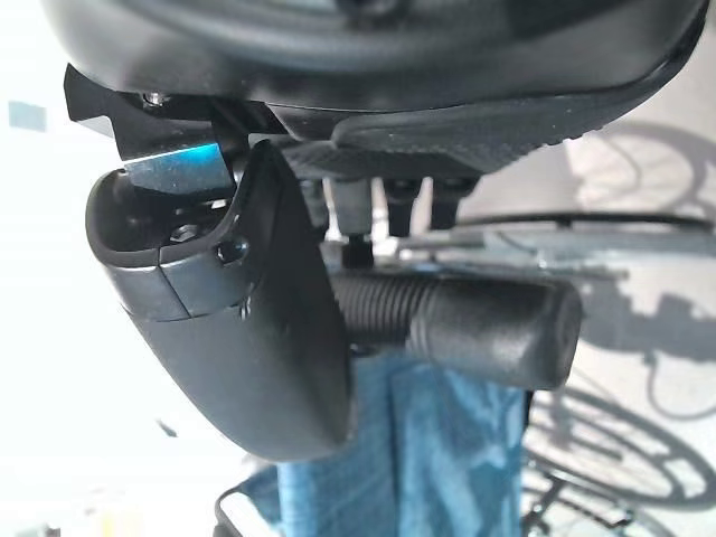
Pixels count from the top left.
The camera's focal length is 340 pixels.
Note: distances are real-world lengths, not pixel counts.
The direct distance between the spot at (368,319) and the spot at (427,274) works out to 2.3 cm.
The camera is separated from the spot at (144,192) by 5.8 cm.
Of the spot at (341,407) and the spot at (427,274), nearest the camera position is the spot at (341,407).
The extra depth of the spot at (368,319) over the spot at (159,260) is 5.3 cm.
The depth of the spot at (436,106) is 5.0 cm.
The depth of the spot at (531,74) is 4.3 cm.
